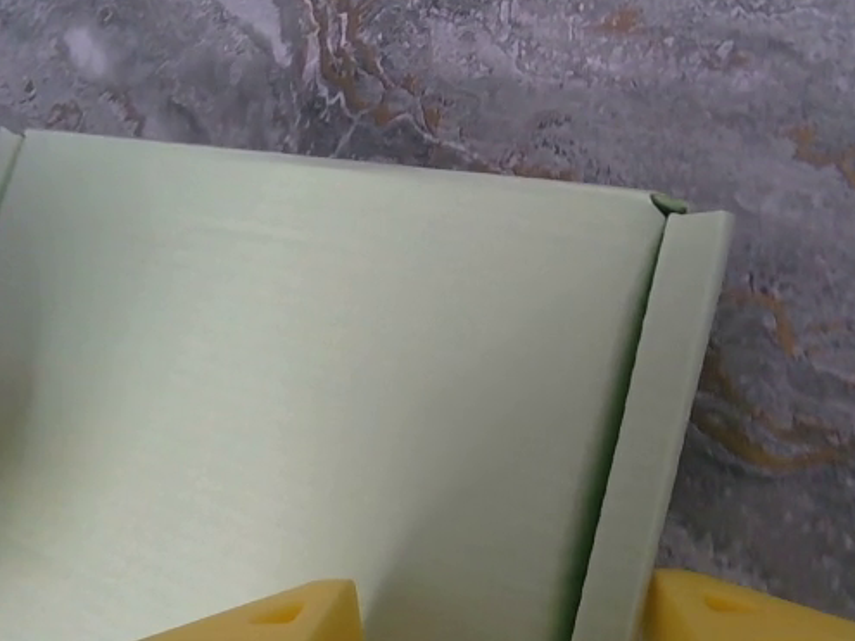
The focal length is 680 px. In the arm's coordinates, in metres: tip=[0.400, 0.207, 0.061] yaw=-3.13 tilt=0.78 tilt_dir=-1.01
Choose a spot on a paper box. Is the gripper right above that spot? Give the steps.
Paper box: at (254, 375)
Going straight down, the gripper lands at: (500, 606)
Gap right in the image ≈ -0.043 m
Gap up in the image ≈ 0.035 m
Image right, in the arm's axes = (cos(yaw), sin(yaw)) = (cos(-3.13), sin(-3.13)) = (-1.000, -0.012)
Image up, in the arm's axes = (-sin(yaw), cos(yaw)) = (0.012, -1.000)
Move = gap right × image right + gap up × image up = -0.043 × (-1.000, -0.012) + 0.035 × (0.012, -1.000) = (0.043, -0.034) m
Target = tip + move = (0.400, 0.207) + (0.043, -0.034) = (0.443, 0.173) m
Length of the move = √(0.043² + (-0.034)²) = 0.055 m
Lined up (within 0.02 m)? 0.055 ≥ 0.02, so no
